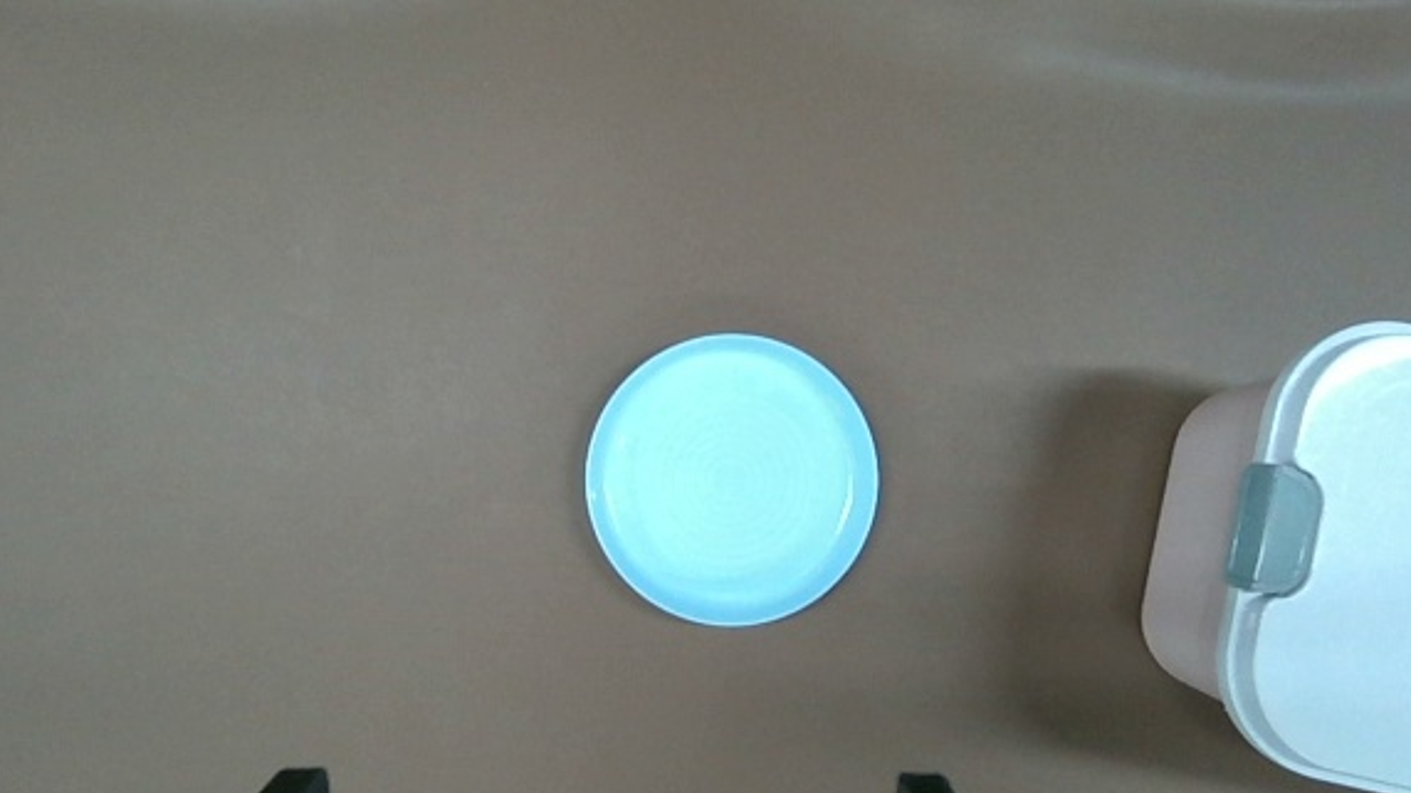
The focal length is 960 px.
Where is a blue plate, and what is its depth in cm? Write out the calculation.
Position in the image: (732, 465)
Edge pixels: (628, 584), (835, 378)
Size in pixels = √((835 - 628)² + (584 - 378)²) = 292 px
Real size ≈ 18.7 cm
Depth = focal length · real size / size in pixels = 960 · 18.7 / 292 = 61.5 cm
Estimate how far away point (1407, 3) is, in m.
0.638
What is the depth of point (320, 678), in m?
0.619
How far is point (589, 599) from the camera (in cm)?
62.4
